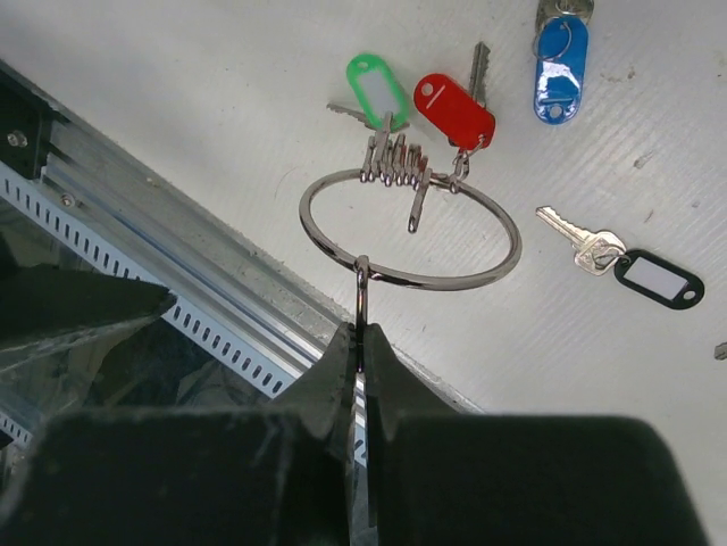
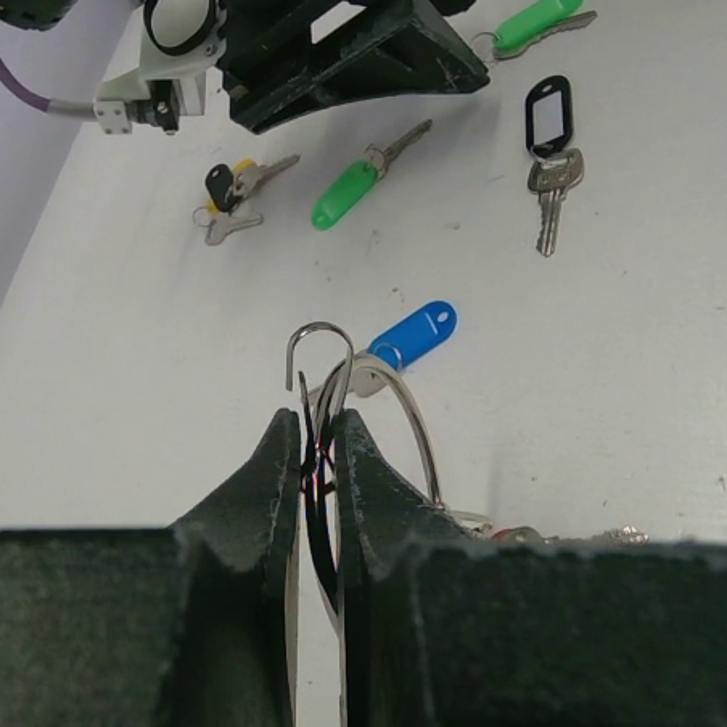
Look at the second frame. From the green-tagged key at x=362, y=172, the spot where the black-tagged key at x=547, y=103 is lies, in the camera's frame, 85 millimetres to the right, 17 millimetres up and 60 millimetres back.
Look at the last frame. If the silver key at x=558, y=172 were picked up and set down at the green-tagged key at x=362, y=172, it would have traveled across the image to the left.
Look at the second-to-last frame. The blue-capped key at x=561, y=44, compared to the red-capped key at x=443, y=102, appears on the right side in the image.
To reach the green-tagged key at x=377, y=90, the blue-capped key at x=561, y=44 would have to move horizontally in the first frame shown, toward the left.
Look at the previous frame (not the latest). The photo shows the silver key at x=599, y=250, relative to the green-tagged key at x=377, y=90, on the right.
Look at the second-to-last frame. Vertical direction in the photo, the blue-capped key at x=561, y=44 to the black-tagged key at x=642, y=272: down.
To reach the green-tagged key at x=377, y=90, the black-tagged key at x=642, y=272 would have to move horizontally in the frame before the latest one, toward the left.
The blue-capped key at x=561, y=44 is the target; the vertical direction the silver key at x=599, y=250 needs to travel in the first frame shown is up.
